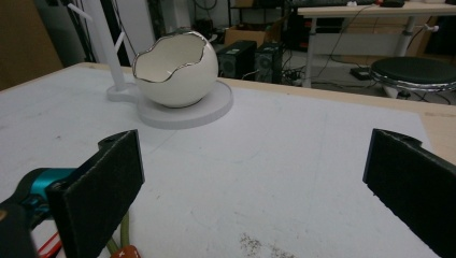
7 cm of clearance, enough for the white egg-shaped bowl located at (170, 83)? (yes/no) No
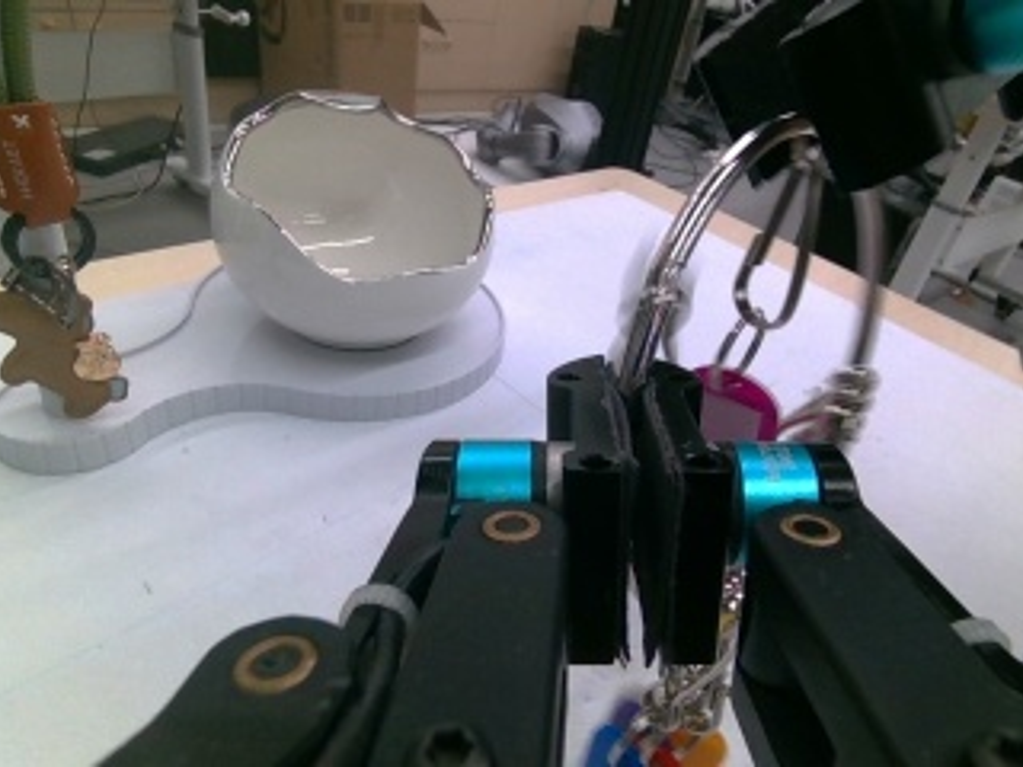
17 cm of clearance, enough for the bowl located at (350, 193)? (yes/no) Yes
